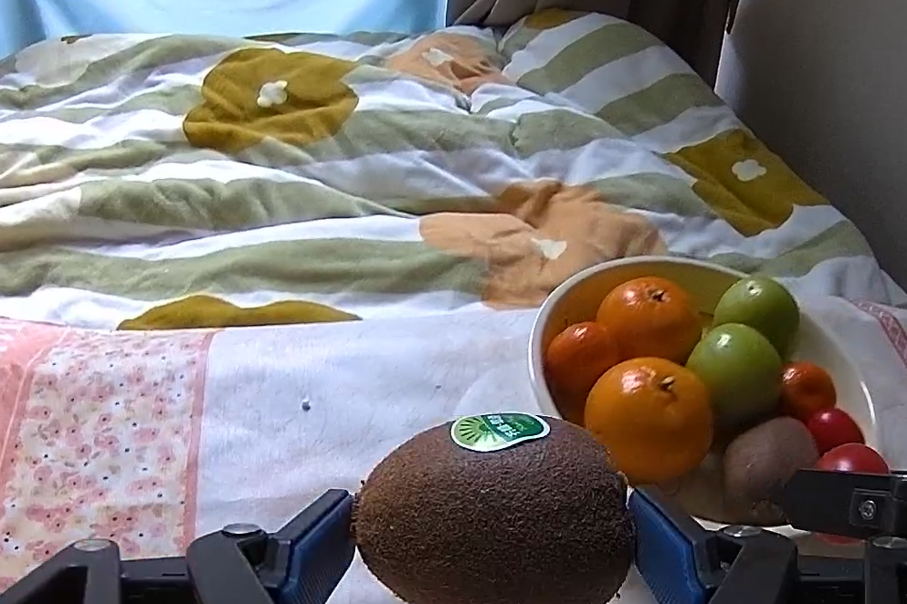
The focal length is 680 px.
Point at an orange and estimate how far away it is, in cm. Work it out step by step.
Position in the image: (648, 408)
Edges: (613, 366), (693, 468)
Apparent size = sqrt((693 - 613)**2 + (468 - 366)**2) = 130 px
True size ~ 6.1 cm
Depth = focal length * true size / apparent size = 680 * 6.1 / 130 = 31.9 cm
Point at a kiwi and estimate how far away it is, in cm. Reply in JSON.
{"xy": [521, 536], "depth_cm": 12.8}
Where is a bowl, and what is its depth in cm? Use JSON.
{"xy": [576, 296], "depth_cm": 38.4}
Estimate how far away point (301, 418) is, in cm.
33.9
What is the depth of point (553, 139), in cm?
89.0
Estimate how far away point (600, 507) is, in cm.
13.1
